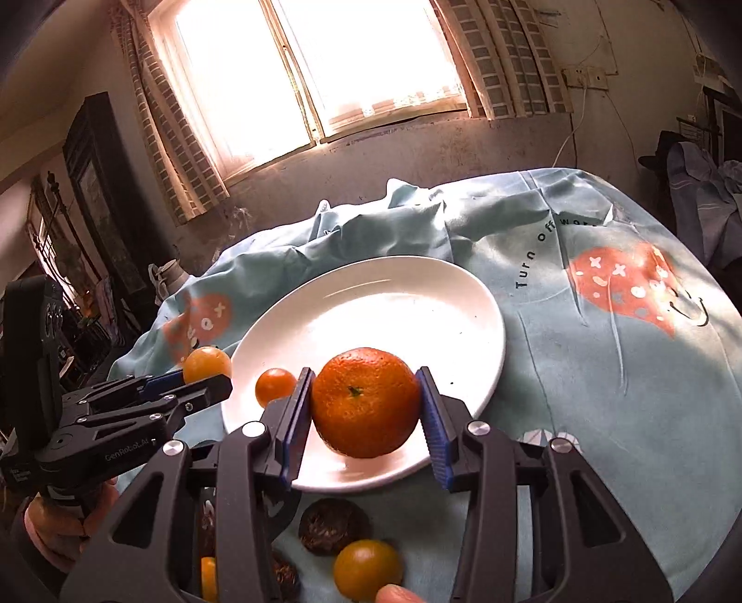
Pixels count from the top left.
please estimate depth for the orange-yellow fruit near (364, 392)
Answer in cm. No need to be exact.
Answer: 9 cm
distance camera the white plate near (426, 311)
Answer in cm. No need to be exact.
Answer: 27 cm
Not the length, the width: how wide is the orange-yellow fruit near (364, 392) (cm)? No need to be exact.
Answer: 4 cm
